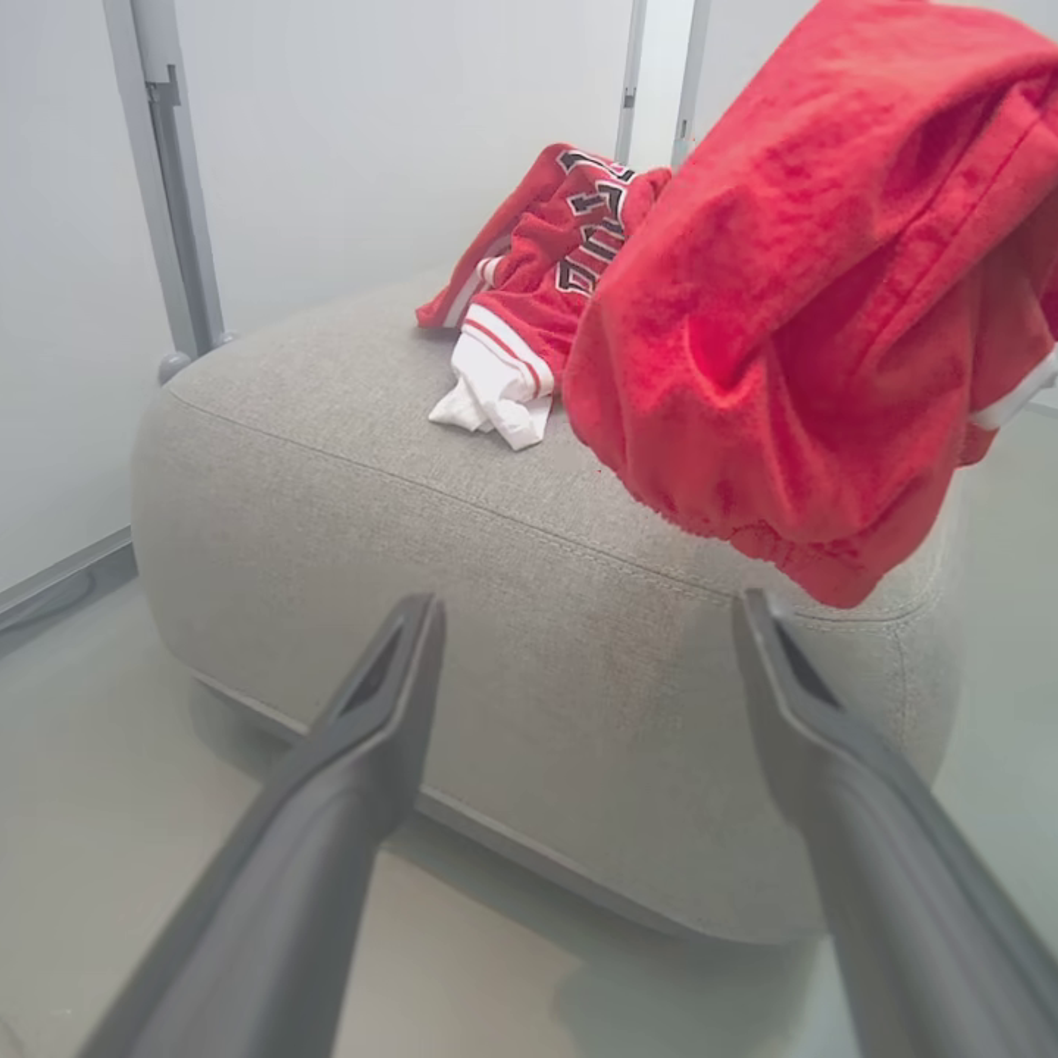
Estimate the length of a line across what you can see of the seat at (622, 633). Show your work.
True span: about 50.8 cm
Edges: (133, 457), (946, 750)
Span in the image = sqrt((946 - 133)^2 + (750 - 457)^2) = 864 px
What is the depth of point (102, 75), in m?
0.56
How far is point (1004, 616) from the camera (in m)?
0.81
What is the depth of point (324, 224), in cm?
81.9
